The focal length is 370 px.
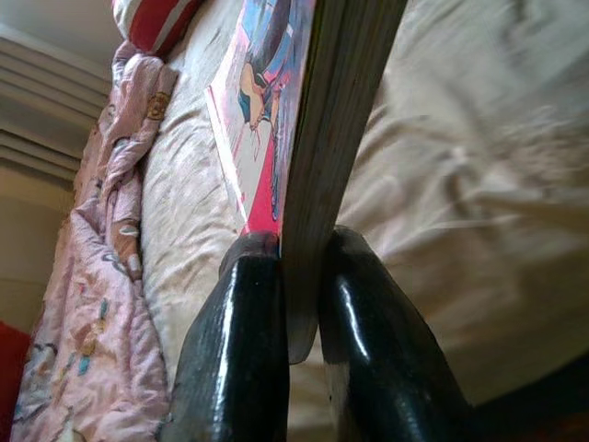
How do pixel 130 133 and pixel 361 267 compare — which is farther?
pixel 130 133

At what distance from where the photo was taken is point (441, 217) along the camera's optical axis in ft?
0.86

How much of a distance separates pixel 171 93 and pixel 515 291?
939 millimetres

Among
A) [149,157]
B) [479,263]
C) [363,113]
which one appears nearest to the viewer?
[363,113]

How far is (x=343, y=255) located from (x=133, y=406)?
520 millimetres

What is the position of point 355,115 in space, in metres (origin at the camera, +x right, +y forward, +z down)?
(0.011, 0.063, -0.017)

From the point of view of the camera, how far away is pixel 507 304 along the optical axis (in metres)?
0.25

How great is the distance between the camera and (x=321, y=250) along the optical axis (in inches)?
3.00

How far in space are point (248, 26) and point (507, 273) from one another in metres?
0.22

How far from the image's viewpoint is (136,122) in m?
0.97

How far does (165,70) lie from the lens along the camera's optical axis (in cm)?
96.5

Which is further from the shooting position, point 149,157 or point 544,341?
point 149,157

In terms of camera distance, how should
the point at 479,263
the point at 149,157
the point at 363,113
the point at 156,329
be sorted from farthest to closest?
the point at 149,157, the point at 156,329, the point at 479,263, the point at 363,113

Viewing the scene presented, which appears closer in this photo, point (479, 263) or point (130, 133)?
point (479, 263)

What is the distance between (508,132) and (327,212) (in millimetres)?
230

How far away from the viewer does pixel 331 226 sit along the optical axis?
0.241 ft

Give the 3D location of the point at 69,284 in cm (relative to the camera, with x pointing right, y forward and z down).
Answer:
(-65.2, 106.8, 19.8)

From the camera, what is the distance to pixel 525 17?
0.26 metres

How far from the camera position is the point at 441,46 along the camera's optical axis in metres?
0.32

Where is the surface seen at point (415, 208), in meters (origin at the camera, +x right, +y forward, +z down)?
(0.095, 0.281, -0.006)

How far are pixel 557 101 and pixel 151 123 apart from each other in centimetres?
92.0

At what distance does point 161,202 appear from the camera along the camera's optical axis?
2.608 ft

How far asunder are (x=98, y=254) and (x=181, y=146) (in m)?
0.29
